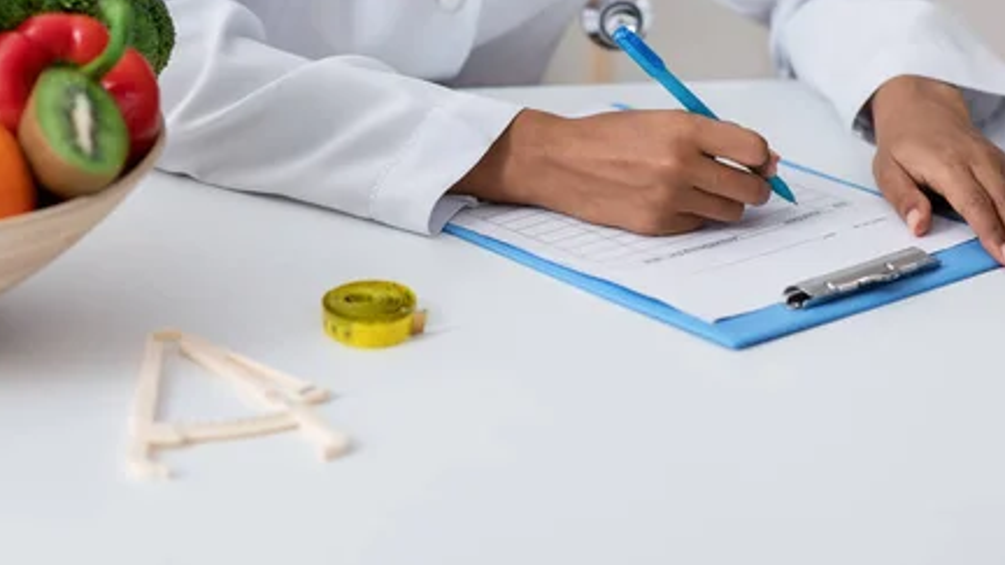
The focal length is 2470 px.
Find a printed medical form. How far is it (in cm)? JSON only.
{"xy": [724, 249], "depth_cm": 143.9}
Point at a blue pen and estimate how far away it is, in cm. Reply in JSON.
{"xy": [678, 89], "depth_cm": 158.5}
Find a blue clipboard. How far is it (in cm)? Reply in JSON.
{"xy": [771, 315], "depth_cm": 133.4}
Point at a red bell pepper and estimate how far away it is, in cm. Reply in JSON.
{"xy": [63, 47], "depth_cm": 121.9}
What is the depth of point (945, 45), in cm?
174.7
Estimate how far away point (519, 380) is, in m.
1.256
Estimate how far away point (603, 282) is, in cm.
137.7
